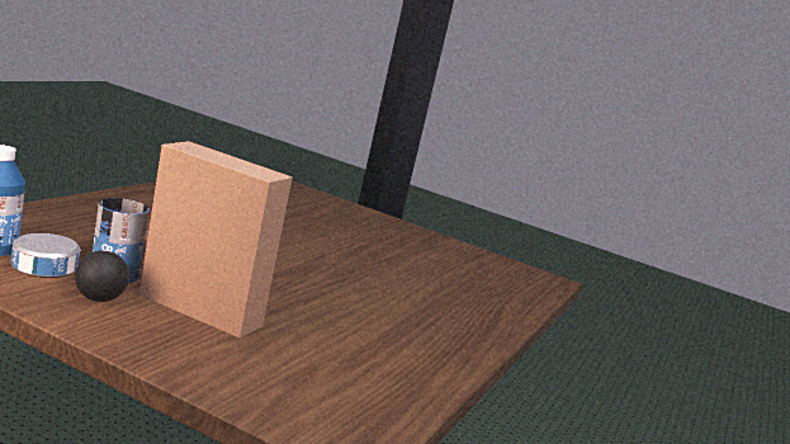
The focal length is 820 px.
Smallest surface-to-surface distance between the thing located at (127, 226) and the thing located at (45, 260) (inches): 0.6
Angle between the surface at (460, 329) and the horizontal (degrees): 0
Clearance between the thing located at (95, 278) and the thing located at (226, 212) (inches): 0.9
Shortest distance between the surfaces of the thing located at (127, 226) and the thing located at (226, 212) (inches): 1.3
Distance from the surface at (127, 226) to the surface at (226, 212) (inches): 6.6
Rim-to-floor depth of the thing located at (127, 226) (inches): 3.9
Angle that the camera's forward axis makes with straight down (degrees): 74
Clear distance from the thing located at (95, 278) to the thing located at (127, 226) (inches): 0.9
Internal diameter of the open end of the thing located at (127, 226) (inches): 2.5
